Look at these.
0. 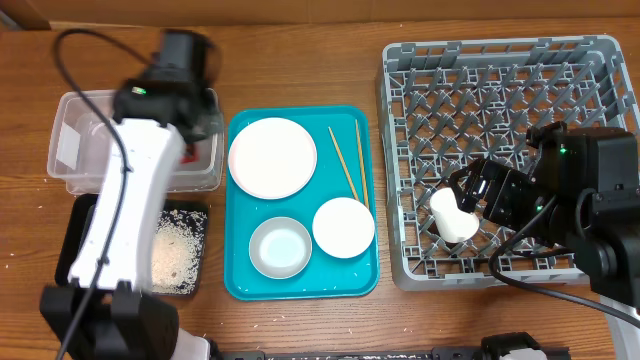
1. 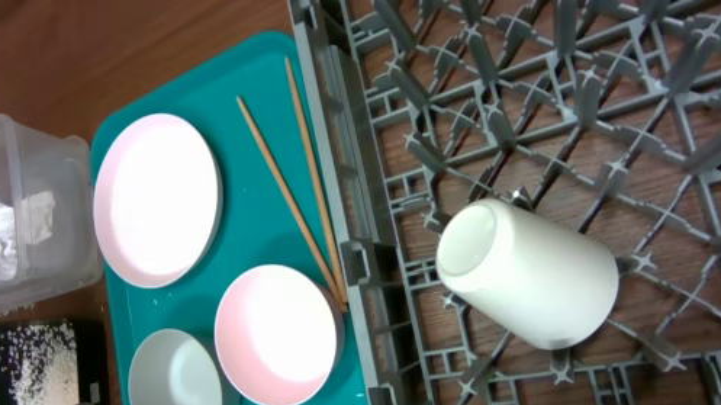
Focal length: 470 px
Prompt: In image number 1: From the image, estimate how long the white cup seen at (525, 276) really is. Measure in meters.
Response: roughly 0.103 meters

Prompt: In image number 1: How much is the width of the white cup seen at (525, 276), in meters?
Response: roughly 0.066 meters

